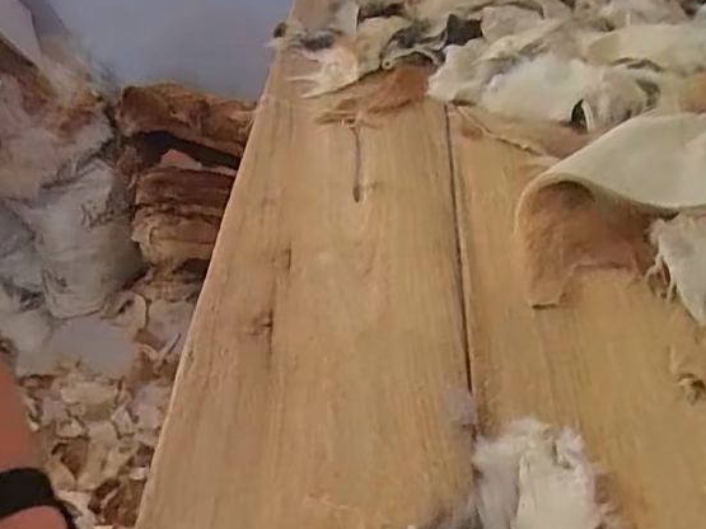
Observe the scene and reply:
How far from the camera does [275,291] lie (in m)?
0.57

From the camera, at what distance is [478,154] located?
71.4 centimetres

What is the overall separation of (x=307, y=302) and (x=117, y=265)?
1.29 metres

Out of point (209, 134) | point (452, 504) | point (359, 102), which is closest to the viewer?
point (452, 504)

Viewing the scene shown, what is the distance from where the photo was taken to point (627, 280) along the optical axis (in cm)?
55.5

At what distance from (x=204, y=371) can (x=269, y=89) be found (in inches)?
16.52

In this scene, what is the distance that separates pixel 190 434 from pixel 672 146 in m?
0.46

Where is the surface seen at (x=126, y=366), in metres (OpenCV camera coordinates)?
(-0.554, 0.250, 1.731)

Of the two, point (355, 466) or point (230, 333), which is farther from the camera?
point (230, 333)

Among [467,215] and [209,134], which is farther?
[209,134]

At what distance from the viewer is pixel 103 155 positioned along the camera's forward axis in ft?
5.42

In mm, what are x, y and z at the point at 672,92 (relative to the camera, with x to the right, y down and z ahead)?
(305, -165, 695)

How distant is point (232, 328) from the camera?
54.5 cm

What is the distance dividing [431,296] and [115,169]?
1.29 m

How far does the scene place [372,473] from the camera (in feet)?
1.47

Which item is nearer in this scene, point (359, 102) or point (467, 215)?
point (467, 215)

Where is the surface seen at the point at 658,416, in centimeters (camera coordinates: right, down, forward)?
(19.6, 9.8, 46.9)

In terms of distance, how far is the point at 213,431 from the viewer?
0.48 metres

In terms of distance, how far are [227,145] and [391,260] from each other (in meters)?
1.04

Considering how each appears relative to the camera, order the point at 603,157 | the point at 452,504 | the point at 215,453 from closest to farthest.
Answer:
the point at 452,504 → the point at 215,453 → the point at 603,157

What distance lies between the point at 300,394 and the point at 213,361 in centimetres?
7.2

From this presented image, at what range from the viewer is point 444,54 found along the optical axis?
0.82 m

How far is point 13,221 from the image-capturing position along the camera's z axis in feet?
5.43
